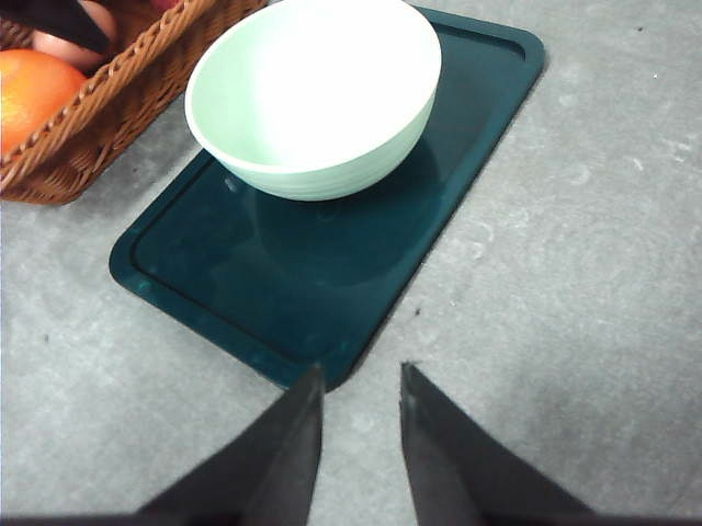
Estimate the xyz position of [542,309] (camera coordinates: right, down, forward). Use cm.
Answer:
(8.7, 2.3, 23.8)

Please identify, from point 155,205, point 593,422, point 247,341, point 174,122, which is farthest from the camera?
point 174,122

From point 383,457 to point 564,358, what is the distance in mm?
92

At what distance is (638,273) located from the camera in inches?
9.40

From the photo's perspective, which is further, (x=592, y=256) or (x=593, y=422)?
(x=592, y=256)

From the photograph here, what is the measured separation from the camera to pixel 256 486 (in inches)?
2.85

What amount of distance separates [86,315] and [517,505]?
273 millimetres

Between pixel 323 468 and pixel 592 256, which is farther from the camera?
pixel 592 256

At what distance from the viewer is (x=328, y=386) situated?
0.753 ft

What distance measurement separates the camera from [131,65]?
285 mm

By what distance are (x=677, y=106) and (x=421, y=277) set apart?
179 millimetres

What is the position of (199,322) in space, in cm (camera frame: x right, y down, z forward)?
(-8.2, 3.1, 25.4)

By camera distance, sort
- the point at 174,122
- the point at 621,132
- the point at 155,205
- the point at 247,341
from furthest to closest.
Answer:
the point at 174,122
the point at 155,205
the point at 621,132
the point at 247,341

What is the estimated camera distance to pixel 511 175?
0.913 feet

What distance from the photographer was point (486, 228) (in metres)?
0.265

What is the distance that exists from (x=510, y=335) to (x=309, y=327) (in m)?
0.097

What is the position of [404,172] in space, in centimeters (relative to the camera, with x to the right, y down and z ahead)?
(2.5, -5.2, 28.8)

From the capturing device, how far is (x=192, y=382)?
0.813ft

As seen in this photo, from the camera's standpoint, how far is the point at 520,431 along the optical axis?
21.3 centimetres

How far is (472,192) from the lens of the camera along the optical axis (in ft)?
0.910

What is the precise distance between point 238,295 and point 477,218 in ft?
0.442

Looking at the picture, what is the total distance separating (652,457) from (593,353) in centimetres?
4.6

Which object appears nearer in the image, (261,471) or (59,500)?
(261,471)
